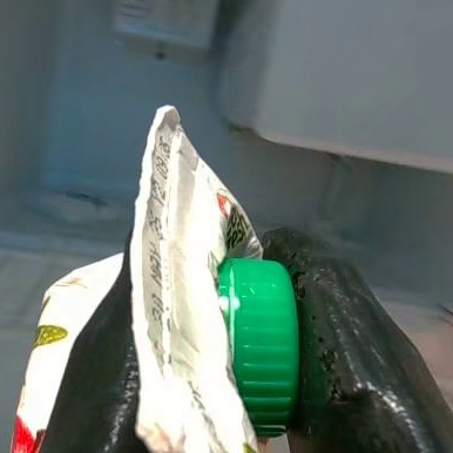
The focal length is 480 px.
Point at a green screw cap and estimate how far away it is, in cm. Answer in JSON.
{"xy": [261, 344], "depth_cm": 6.8}
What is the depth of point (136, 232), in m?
0.067
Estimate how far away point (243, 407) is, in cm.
6.1
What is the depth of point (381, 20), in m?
0.197
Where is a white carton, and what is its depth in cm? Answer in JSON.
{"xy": [174, 271], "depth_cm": 6.9}
